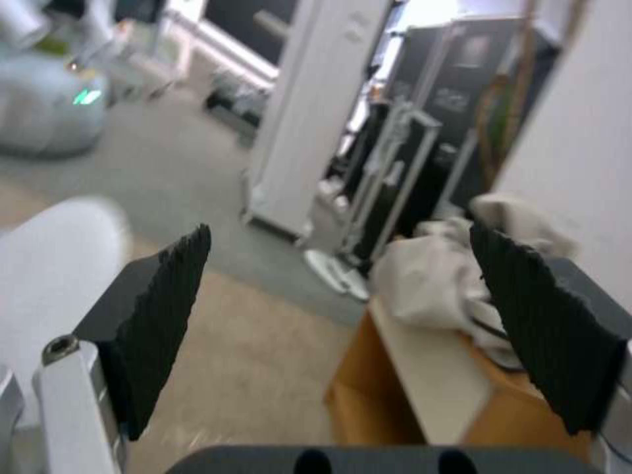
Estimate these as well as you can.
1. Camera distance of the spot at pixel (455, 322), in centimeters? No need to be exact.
roughly 56 centimeters
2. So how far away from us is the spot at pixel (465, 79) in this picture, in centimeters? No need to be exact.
roughly 214 centimeters
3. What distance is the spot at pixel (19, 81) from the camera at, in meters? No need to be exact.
roughly 1.03 meters
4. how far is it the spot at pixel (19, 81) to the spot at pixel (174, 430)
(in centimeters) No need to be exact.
roughly 100 centimeters
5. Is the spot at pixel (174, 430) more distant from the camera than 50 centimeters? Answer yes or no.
yes
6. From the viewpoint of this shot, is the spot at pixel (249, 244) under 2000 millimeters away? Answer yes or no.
yes
